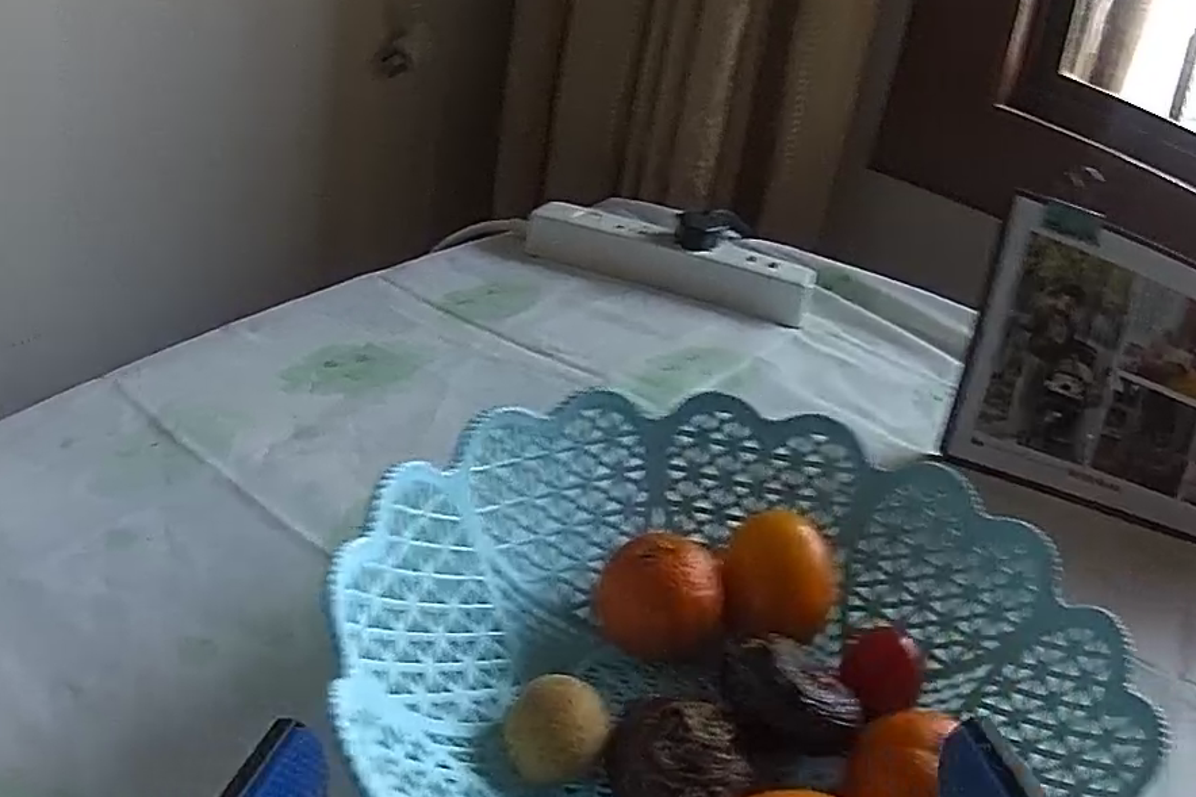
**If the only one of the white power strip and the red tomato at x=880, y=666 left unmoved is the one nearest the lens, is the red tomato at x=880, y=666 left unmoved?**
Yes.

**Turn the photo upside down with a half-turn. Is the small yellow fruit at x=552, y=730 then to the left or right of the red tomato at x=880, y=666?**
Right.

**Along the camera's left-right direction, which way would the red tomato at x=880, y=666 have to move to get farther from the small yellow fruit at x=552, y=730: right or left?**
Right.

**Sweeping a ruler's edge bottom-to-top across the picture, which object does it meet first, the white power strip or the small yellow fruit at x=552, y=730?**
The small yellow fruit.

